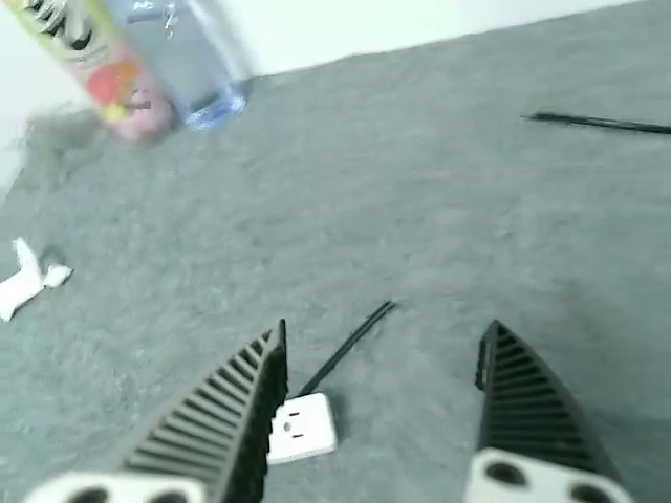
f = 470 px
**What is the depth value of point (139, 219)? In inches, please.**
Approx. 17 inches

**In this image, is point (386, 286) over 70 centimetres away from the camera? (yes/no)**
No

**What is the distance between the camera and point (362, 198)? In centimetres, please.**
Approx. 37 centimetres

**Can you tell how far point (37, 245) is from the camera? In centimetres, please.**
Approx. 45 centimetres

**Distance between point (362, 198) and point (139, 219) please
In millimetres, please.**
Approx. 205 millimetres

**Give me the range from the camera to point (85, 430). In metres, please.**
Approx. 0.33 metres

